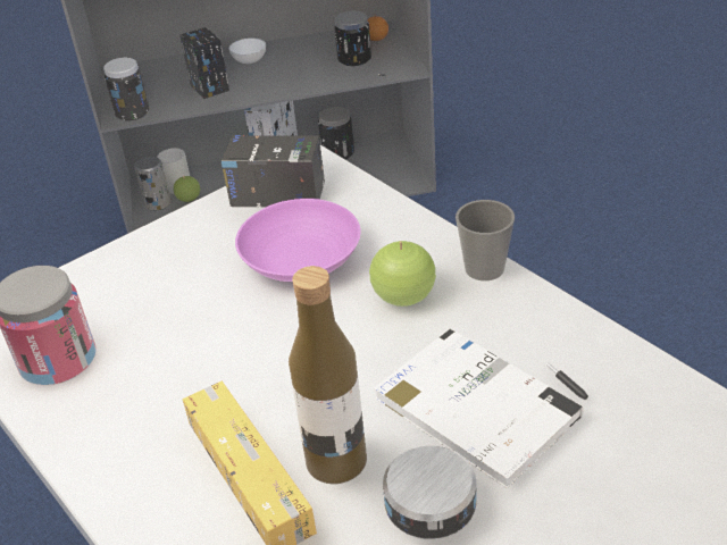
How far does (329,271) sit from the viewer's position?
1130 mm

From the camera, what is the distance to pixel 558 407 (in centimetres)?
95.2

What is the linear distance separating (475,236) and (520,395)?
0.203m

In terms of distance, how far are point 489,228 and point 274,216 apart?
10.73 inches

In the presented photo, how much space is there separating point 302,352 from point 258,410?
0.196 m

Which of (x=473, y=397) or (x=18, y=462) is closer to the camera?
(x=473, y=397)

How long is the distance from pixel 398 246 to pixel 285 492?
0.329m

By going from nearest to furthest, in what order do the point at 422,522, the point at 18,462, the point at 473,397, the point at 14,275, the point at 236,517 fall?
1. the point at 422,522
2. the point at 236,517
3. the point at 473,397
4. the point at 14,275
5. the point at 18,462

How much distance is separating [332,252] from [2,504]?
917 millimetres

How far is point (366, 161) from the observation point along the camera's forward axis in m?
2.495

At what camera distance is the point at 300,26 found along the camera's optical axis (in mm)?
2366

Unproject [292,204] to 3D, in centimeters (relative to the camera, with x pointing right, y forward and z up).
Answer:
(-9.0, 122.3, 8.5)

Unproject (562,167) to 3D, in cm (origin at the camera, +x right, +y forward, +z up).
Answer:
(50.1, 242.0, 26.4)

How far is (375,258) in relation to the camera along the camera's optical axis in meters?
1.087

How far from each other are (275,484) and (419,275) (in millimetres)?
304

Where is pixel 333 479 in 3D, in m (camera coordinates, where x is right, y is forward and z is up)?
(-0.028, 0.914, -0.196)

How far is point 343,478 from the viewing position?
0.915m

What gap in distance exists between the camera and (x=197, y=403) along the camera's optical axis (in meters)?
0.960

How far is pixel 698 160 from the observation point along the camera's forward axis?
7.873 ft

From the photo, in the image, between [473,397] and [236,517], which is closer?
[236,517]

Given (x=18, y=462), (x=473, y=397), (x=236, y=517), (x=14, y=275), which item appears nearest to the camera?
(x=236, y=517)

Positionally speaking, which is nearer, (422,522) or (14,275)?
(422,522)

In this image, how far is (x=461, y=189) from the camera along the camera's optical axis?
237.9 centimetres
